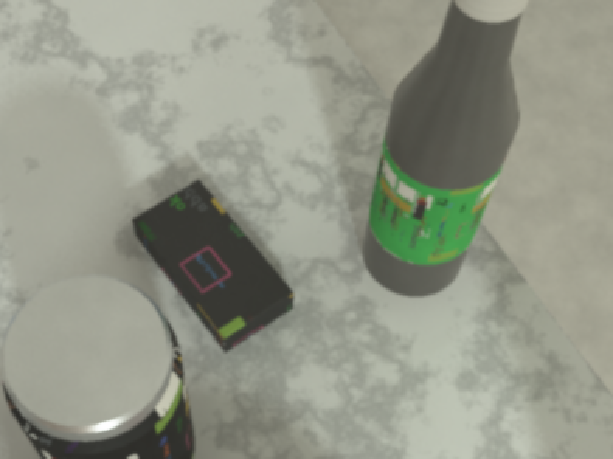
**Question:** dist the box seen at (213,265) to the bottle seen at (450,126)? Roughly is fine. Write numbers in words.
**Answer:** one hundred seventy-four millimetres

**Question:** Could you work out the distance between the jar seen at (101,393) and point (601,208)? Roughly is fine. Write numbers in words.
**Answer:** one thousand four hundred seventy-six millimetres

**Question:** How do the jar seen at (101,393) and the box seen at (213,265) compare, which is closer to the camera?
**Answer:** the jar

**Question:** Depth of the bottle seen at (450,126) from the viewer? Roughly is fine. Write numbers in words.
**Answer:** four hundred forty-five millimetres

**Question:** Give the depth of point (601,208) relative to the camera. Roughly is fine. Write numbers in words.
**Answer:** one thousand seven hundred forty millimetres

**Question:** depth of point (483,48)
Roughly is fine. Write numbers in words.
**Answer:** four hundred twelve millimetres

